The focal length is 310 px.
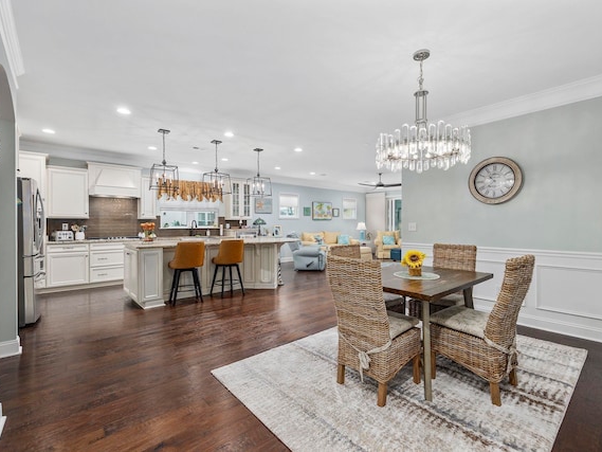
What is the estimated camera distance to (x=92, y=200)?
621 centimetres

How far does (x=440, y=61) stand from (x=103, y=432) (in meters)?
3.61

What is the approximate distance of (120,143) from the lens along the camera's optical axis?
5.43 m

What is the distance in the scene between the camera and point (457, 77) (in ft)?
9.63

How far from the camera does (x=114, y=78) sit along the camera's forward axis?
3049 mm

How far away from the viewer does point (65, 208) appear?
18.5 ft

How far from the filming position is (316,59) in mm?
2668

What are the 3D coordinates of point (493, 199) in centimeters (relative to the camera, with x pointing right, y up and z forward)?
(233, 32, 371)

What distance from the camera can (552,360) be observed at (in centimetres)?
262

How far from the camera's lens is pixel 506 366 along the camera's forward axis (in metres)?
2.05

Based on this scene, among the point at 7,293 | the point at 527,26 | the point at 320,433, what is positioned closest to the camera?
the point at 320,433

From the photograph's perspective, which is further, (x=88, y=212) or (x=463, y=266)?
(x=88, y=212)

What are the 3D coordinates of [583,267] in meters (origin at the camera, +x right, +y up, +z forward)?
(2.91, -0.42, 3.14)

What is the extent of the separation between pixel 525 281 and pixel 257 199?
7.37 m

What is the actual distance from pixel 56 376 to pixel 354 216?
398 inches

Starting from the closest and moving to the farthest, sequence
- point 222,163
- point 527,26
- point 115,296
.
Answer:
point 527,26, point 115,296, point 222,163

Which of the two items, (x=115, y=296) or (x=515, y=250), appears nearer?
(x=515, y=250)

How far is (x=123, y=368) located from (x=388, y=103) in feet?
12.3

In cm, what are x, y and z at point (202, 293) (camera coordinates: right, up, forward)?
(-159, -110, 507)

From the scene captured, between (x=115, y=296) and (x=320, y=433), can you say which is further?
(x=115, y=296)

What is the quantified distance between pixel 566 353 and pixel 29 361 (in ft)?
15.6

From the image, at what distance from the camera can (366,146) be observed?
5689 millimetres

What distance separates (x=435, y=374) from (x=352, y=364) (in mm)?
741
